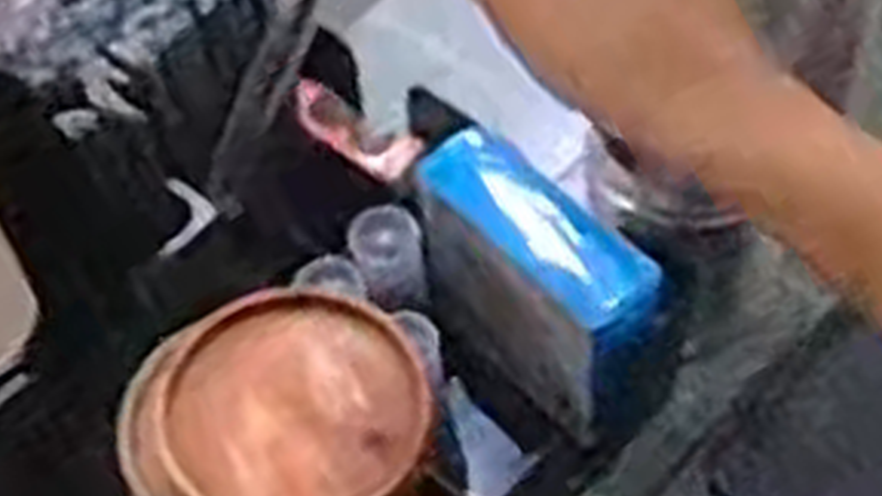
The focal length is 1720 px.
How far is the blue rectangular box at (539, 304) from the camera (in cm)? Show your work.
Edges: (411, 182), (638, 369)
True size ~ 12.9 cm
Apparent size = sqrt((638 - 411)**2 + (369 - 182)**2) = 294 px
Distance from the camera = focal length * true size / apparent size = 1720 * 12.9 / 294 = 75.5 cm
